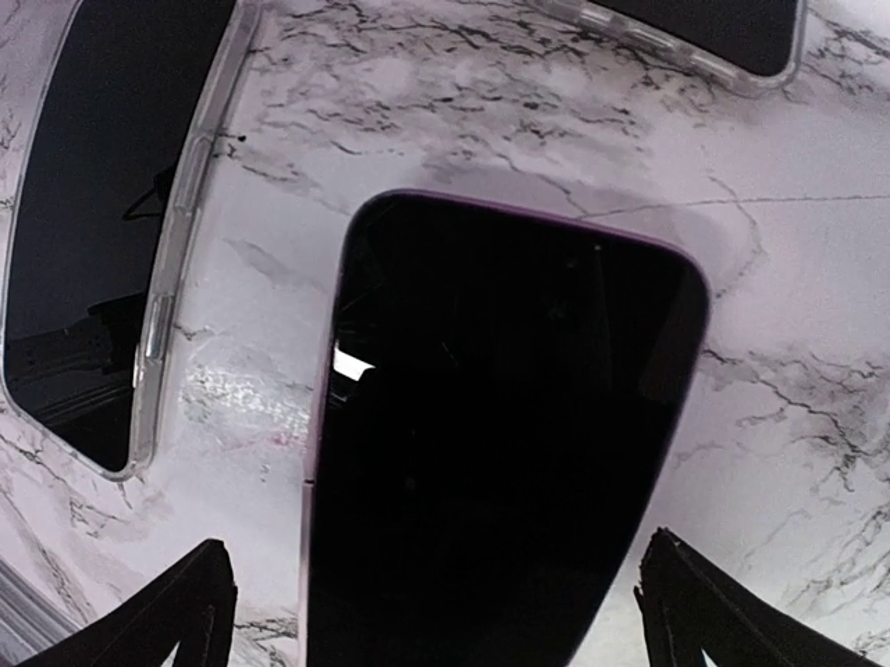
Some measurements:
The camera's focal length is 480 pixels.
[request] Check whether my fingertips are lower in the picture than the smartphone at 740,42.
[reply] Yes
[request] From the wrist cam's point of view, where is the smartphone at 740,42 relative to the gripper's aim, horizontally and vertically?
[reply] Right 7.0cm; up 11.2cm
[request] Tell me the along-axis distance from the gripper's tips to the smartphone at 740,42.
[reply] 4.0cm
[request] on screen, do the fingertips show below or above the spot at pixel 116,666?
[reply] Above
